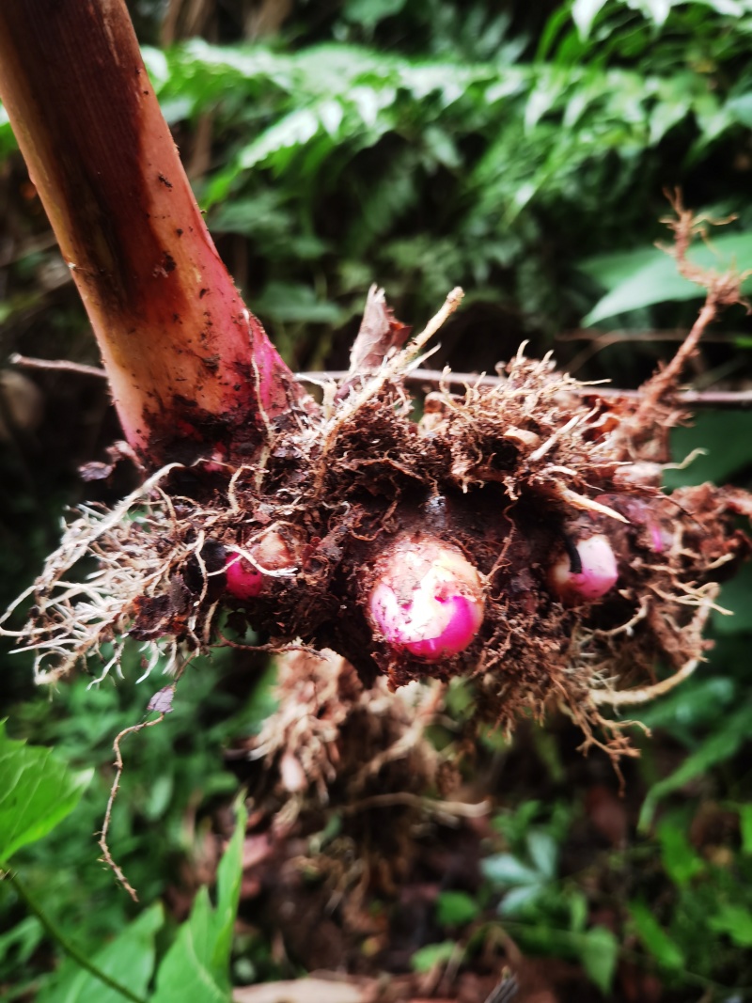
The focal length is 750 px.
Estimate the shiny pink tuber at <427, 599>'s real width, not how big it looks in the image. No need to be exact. 1 inch.
